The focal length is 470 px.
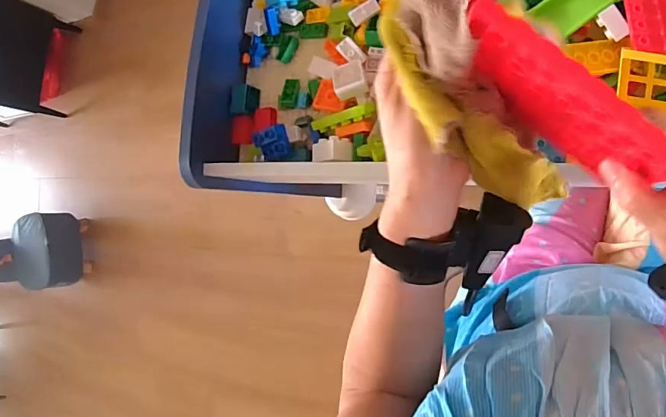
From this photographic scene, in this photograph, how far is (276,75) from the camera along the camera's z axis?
521mm

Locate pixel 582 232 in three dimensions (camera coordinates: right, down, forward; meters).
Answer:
(0.287, 0.030, 0.486)

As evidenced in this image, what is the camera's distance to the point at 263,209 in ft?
4.666

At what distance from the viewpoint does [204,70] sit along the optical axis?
18.37 inches

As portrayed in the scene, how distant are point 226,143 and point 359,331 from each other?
0.894 ft

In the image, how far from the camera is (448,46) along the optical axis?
0.704 ft

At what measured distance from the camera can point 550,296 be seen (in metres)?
0.397

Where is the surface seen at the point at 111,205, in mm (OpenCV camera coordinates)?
(-824, -5, 1568)

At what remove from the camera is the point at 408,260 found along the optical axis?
307 mm

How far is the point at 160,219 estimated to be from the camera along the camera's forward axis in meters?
1.506

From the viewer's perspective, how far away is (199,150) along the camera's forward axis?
0.470 metres

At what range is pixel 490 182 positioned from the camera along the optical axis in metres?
0.297

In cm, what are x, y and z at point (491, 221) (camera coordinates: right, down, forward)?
(10.9, 1.0, 31.1)
